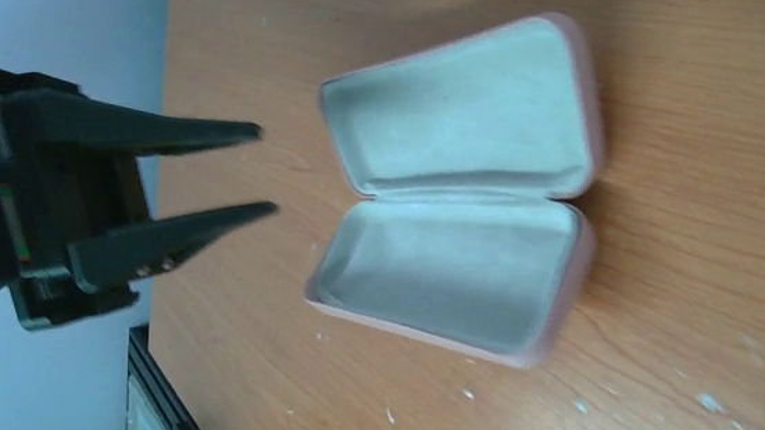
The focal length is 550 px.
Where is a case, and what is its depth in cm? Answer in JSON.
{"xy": [458, 190], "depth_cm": 26.4}
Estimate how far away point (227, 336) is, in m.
0.513
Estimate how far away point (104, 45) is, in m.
0.594
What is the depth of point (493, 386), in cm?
27.7
